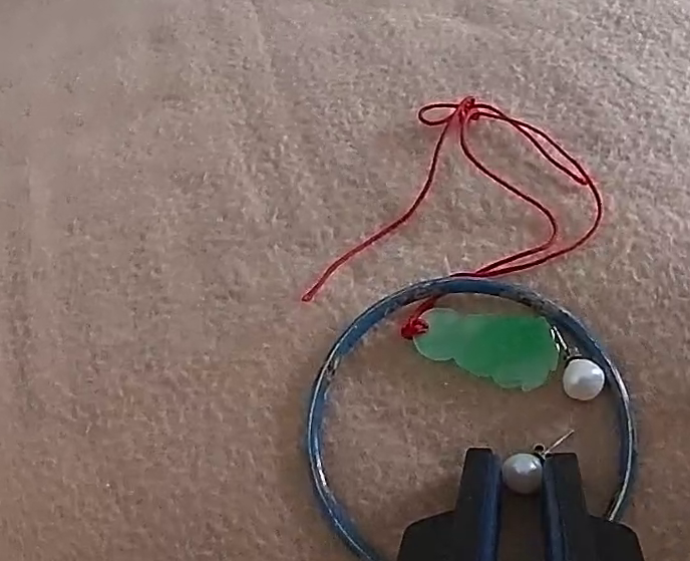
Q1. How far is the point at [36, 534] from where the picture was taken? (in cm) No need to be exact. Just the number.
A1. 13

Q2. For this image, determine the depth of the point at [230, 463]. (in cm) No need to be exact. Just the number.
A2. 13

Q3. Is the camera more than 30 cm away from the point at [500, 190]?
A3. No.

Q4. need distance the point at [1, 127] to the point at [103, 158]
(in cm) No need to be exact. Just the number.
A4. 7

